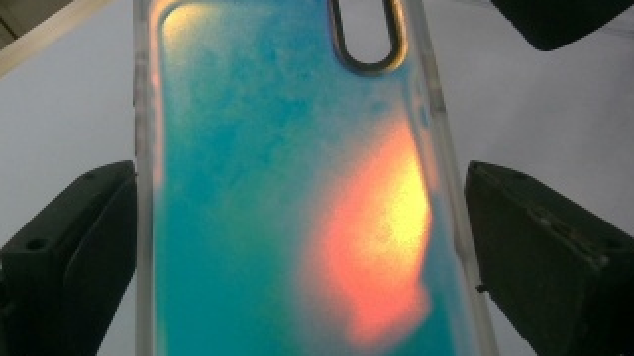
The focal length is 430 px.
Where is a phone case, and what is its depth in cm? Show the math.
Pixel: (308, 297)
Edges: (140, 169), (453, 167)
Span in the image = √((453 - 140)² + (169 - 167)²) = 313 px
Physical span ≈ 6.4 cm
Distance from the camera = focal length × physical span / span in the image = 430 × 6.4 / 313 = 8.8 cm
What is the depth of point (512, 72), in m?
0.21
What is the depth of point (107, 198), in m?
0.08
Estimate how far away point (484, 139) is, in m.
0.19
